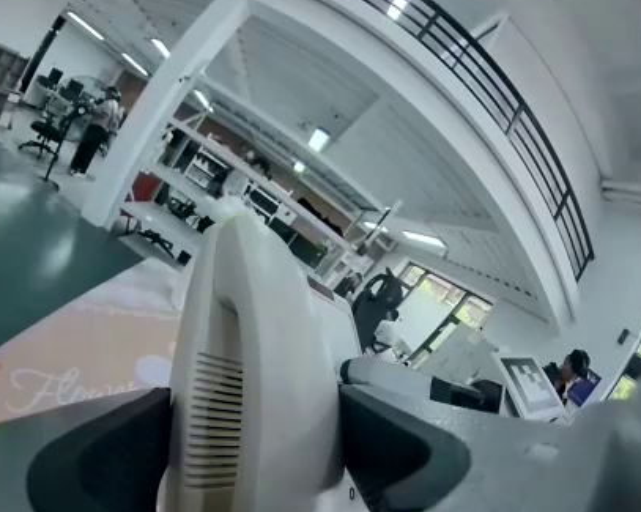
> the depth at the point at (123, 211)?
1949 mm
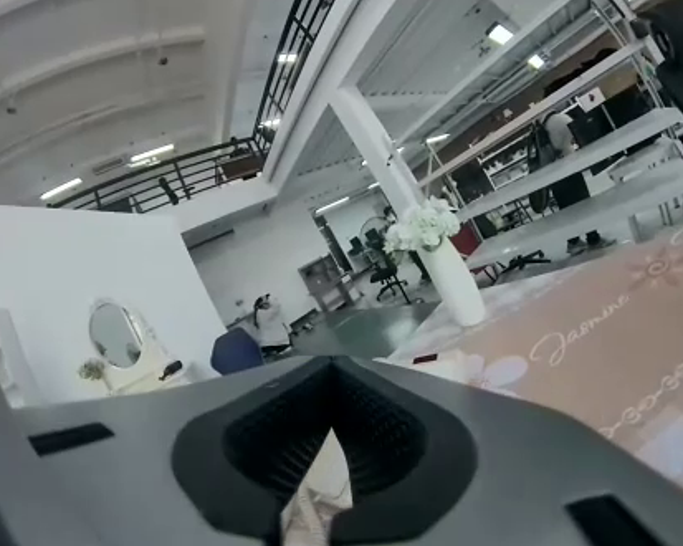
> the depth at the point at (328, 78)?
1923 mm
